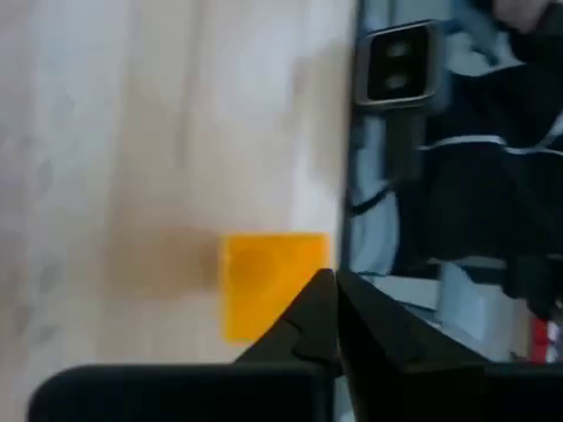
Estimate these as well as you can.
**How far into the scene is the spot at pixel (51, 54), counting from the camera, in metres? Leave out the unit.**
0.108

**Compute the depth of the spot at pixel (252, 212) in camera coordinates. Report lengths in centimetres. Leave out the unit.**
17.1

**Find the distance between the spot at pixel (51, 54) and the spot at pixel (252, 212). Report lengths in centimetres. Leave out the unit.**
9.3

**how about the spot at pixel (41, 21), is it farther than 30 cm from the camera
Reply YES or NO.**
NO

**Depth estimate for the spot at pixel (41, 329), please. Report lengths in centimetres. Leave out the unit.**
10.8

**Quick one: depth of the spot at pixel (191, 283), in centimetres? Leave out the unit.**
14.7

